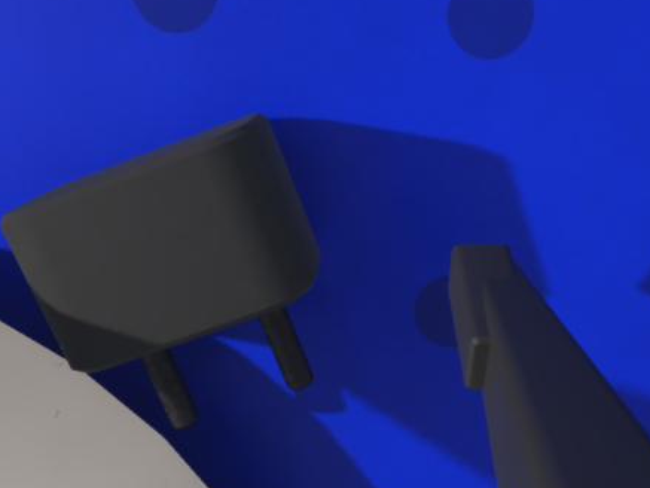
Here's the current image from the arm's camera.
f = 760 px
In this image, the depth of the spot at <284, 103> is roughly 11.8 centimeters.
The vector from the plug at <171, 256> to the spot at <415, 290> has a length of 4.4 centimeters.
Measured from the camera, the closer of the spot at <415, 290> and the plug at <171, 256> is the plug at <171, 256>.
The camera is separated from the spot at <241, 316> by 10.0 centimeters.
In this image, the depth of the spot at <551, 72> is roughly 11.5 centimeters.
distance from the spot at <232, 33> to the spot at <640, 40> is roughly 6.1 centimeters
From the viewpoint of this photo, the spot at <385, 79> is 11.6 centimeters away.
